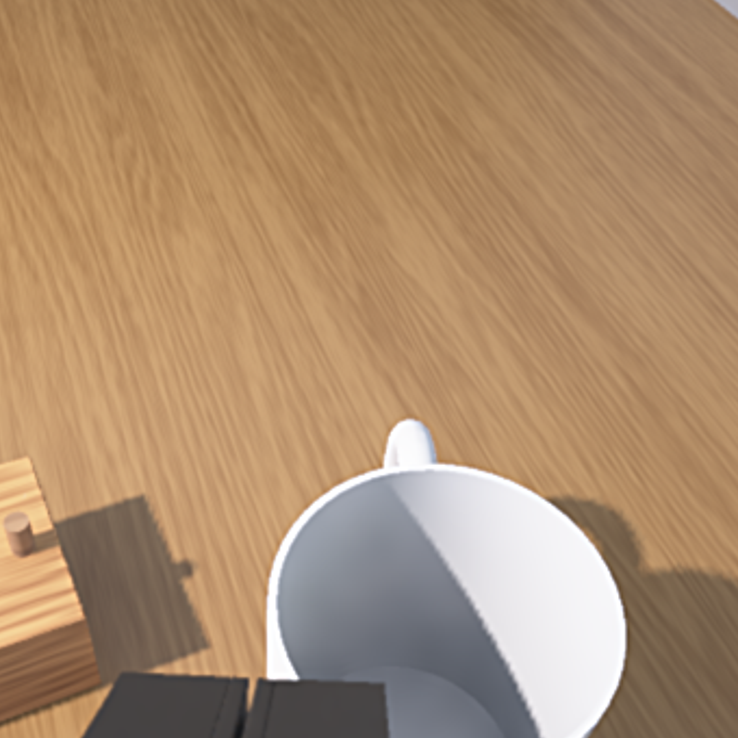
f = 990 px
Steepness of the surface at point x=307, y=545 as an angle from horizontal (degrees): 89°
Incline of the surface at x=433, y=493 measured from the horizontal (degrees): 90°
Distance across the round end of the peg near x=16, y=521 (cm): 0.7cm
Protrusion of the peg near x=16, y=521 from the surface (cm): 1.2cm
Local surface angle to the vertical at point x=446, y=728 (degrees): 90°
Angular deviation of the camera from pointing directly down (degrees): 45°
